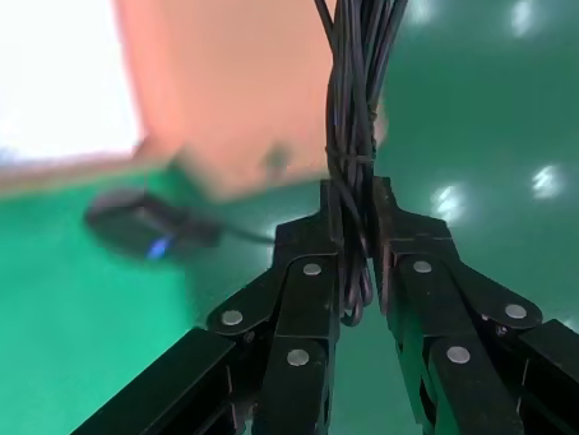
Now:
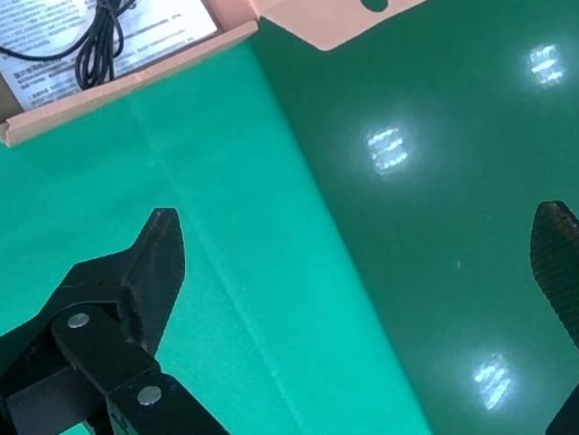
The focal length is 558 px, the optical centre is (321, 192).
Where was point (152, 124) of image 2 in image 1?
[20, 294]
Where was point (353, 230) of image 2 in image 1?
hidden
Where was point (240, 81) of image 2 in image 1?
[115, 266]
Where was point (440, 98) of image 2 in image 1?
hidden
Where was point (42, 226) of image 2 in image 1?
out of view
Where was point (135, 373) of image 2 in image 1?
on the gripper
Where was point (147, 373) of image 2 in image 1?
on the gripper
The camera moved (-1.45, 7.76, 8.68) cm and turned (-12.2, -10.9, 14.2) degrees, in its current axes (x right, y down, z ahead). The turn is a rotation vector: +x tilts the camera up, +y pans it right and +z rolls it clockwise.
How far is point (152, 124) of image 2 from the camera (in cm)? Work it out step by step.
In image 1: (20, 294)
Lens distortion: small
Corrected for the turn = (20, 294) rotated by (12.2, 10.9, -14.2) degrees = (167, 223)
Parallax in y = 223 - 124 = 99 px
Pixels from centre = 223 - 192 = 31 px
Depth = (focal length × move down - pixels from centre × move ahead) / parallax = (558 × 7.76 - 31 × 8.68) / 99 = (4330.08 - 269.08) / 99 = 4061 / 99 = 41.0 cm
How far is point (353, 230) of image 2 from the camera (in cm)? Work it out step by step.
In image 1: hidden, so can't triangulate
Depth ≈ 48.2 cm
